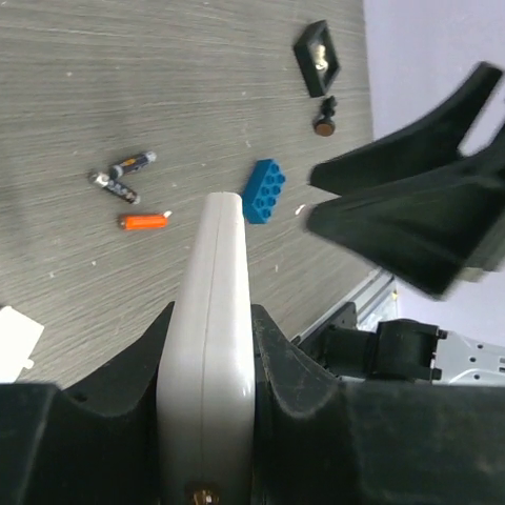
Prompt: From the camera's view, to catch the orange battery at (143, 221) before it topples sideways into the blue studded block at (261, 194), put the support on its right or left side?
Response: right

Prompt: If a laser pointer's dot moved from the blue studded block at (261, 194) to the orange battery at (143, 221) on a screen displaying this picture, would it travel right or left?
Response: left

